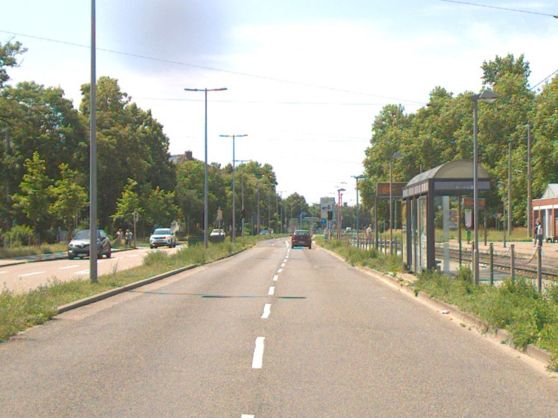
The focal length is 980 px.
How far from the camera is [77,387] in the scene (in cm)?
947

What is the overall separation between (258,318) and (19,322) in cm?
409

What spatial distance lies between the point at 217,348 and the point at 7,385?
129 inches

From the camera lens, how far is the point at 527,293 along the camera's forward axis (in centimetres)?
1538

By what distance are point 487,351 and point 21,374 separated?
18.3 feet

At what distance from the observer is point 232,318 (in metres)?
16.6

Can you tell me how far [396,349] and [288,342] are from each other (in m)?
1.59

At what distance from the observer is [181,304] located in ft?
62.2

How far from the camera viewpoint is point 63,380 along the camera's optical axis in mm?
9944

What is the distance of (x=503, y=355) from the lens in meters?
11.8

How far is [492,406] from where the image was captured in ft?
28.0

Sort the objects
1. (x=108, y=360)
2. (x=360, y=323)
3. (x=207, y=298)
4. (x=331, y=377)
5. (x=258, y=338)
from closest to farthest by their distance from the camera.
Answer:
1. (x=331, y=377)
2. (x=108, y=360)
3. (x=258, y=338)
4. (x=360, y=323)
5. (x=207, y=298)

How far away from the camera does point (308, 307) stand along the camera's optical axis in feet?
61.4

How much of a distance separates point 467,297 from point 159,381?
31.3 ft

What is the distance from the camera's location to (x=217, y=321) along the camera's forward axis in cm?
1604

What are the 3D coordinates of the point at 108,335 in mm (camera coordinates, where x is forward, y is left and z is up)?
(13915, 2383, -1698)

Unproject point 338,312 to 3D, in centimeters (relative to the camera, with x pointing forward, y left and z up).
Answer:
(1770, -108, -179)

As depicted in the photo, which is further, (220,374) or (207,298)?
(207,298)

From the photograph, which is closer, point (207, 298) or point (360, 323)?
point (360, 323)

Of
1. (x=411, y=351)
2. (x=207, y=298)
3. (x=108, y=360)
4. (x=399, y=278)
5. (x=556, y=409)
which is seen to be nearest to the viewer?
(x=556, y=409)

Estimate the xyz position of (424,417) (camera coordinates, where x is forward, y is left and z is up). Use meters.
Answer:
(8.01, -1.20, -1.64)

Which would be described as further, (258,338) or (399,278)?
(399,278)

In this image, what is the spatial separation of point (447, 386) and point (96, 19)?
17097mm
